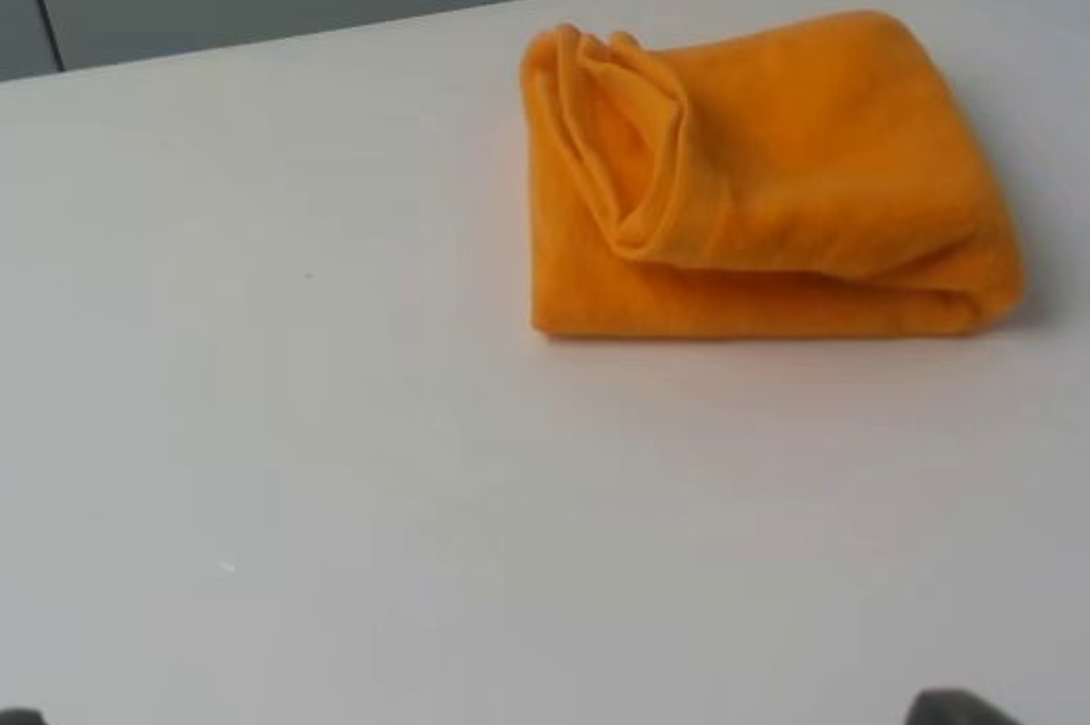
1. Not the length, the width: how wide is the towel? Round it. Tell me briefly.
The true width of the towel is 17 cm.
